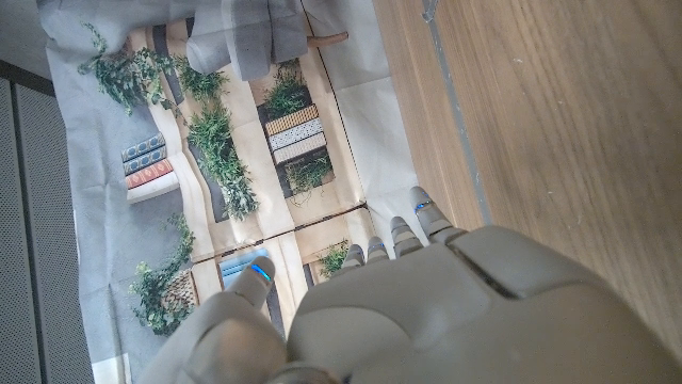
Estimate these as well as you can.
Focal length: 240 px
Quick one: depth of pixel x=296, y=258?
21.9 in

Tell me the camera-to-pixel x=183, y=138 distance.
22.7 in

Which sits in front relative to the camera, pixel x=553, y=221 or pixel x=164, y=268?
pixel x=553, y=221

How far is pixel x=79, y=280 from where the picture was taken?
22.8 in

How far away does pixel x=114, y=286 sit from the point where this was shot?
21.9 in

